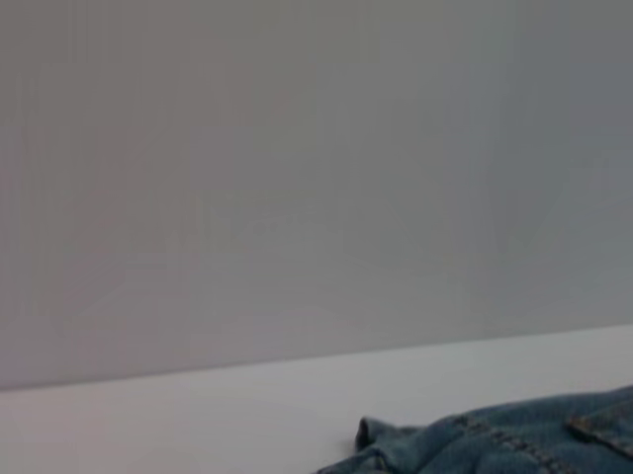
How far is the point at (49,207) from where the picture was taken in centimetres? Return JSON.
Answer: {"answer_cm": 33.6}
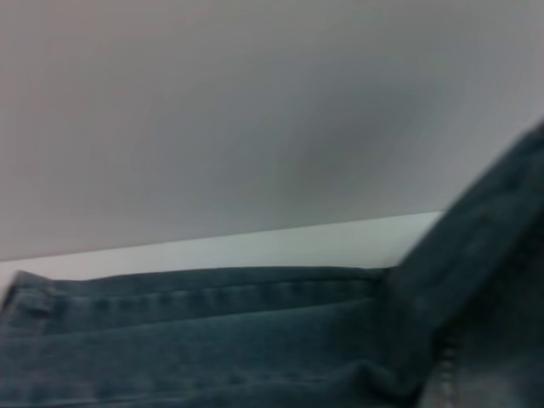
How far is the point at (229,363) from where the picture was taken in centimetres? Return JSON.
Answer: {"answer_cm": 30.8}
